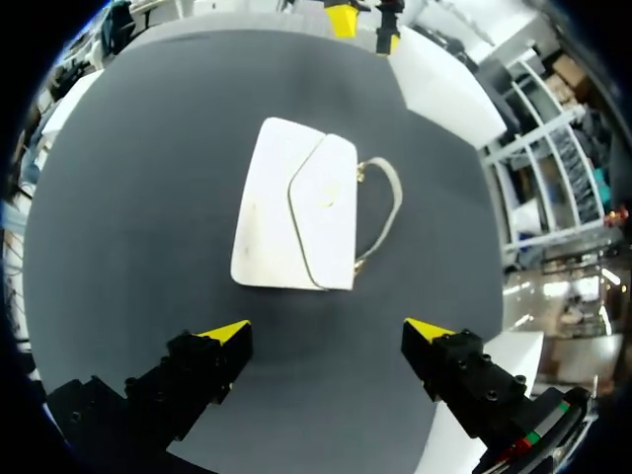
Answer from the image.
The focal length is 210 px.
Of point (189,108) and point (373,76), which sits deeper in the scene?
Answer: point (373,76)
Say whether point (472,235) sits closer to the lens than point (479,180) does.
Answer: yep
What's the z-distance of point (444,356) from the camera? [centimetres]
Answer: 6.5 centimeters
